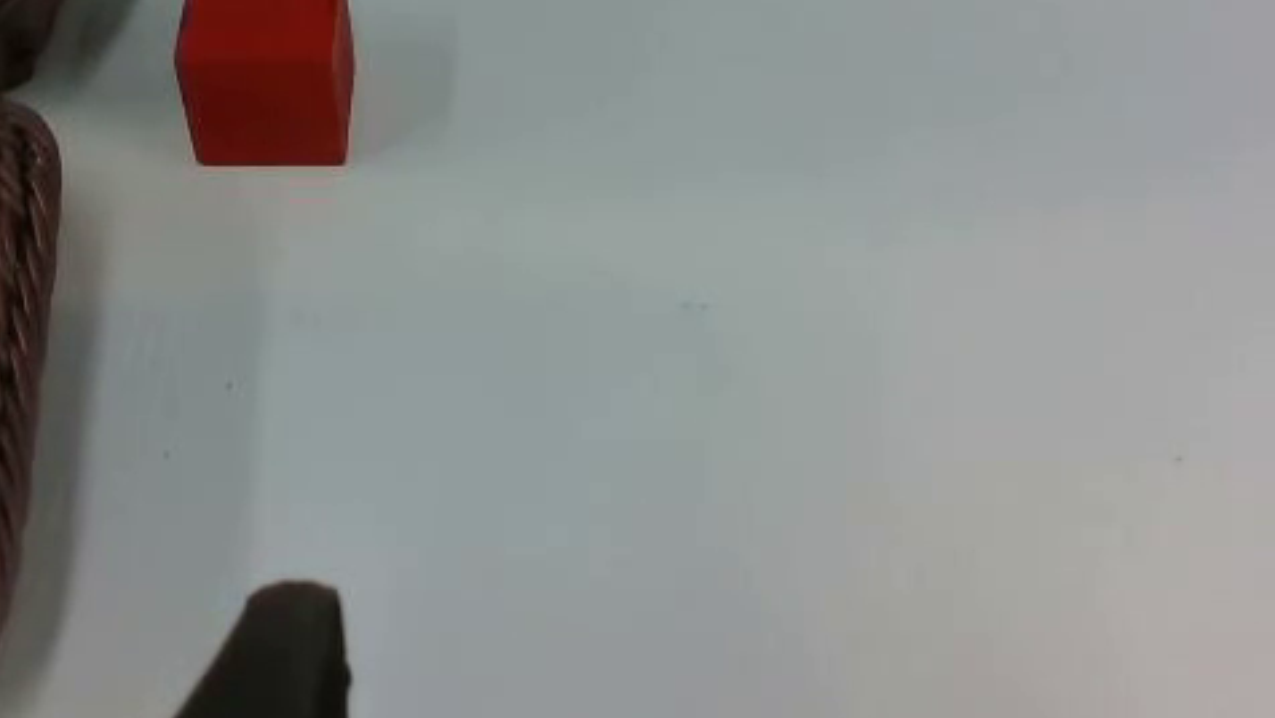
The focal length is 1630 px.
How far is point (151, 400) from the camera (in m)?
0.474
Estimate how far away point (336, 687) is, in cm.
10.1
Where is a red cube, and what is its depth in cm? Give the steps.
Position in the image: (266, 28)
Edge pixels: (178, 61), (352, 61)
Apparent span = 352 - 178 = 174 px
Actual span ≈ 5.4 cm
Distance = focal length * actual span / apparent span = 1630 * 5.4 / 174 = 50.6 cm
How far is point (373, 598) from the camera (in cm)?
42.9
